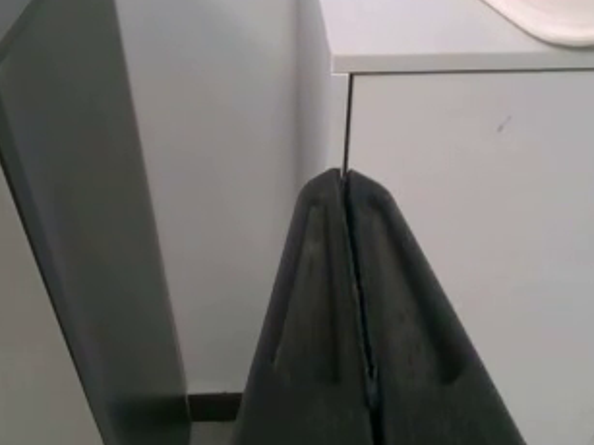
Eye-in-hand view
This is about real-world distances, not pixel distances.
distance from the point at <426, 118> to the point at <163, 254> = 32.1 cm.
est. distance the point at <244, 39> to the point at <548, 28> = 22.2 cm.
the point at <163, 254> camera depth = 52.2 cm.
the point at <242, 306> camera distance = 56.8 cm.
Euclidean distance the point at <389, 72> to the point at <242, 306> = 36.1 cm.
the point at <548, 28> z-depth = 24.0 cm.
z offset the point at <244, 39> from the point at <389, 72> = 17.1 cm.
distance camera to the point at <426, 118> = 25.4 cm.
